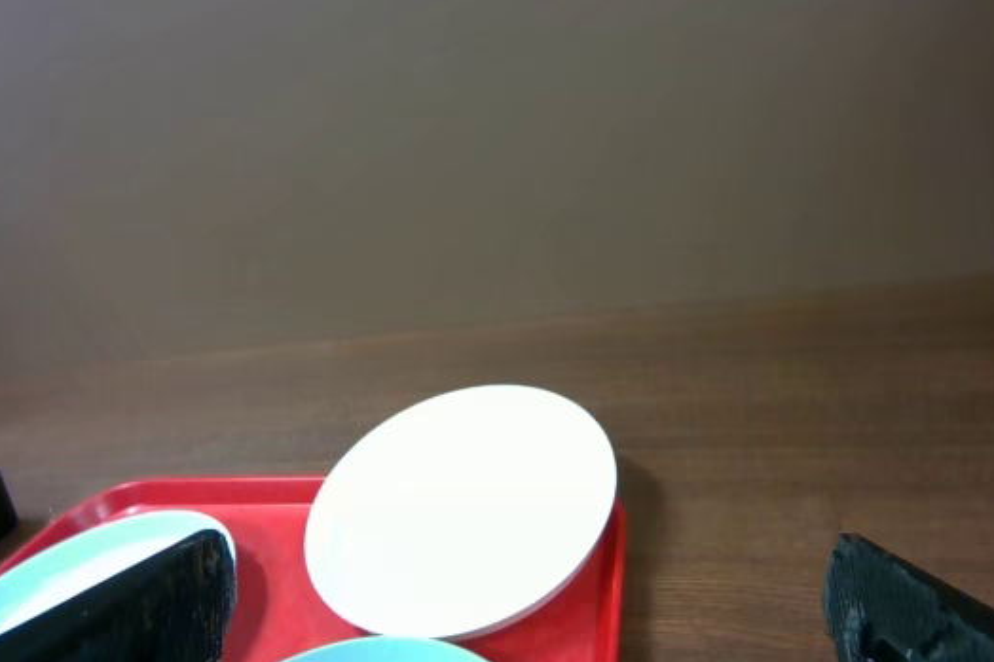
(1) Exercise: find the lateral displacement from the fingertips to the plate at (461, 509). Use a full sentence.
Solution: Measured left/right from the fingertips, the plate at (461, 509) sits 4.4 cm left.
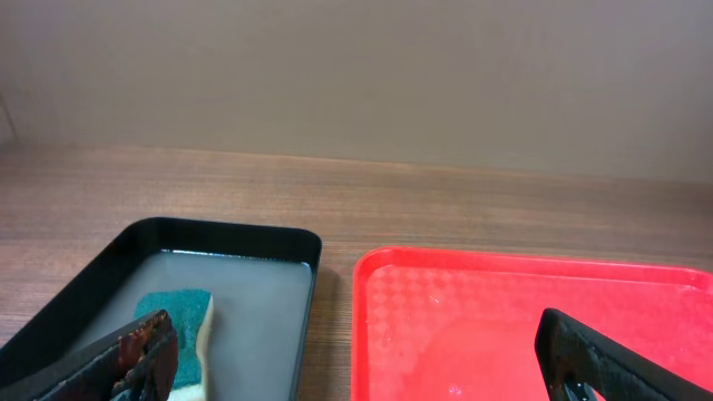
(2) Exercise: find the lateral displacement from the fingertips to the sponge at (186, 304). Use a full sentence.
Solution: Measured left/right from the fingertips, the sponge at (186, 304) sits 13.0 cm left.
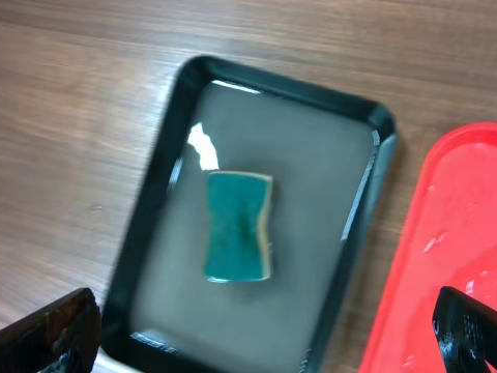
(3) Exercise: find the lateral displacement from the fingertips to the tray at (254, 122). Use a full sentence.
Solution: Measured left/right from the fingertips, the tray at (254, 122) sits 1.3 cm left.
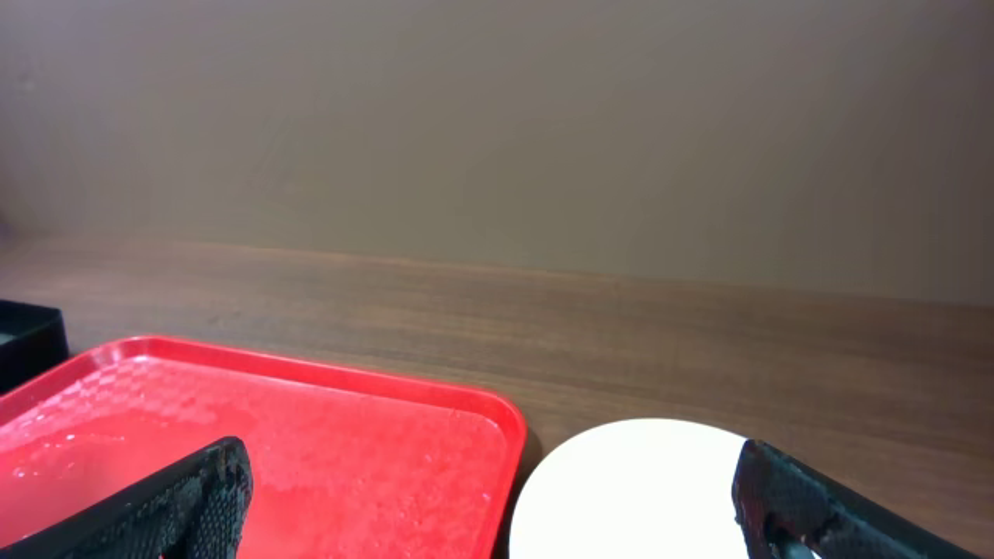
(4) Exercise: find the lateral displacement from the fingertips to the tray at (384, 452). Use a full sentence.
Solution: Measured left/right from the fingertips, the tray at (384, 452) sits 7.7 cm left.
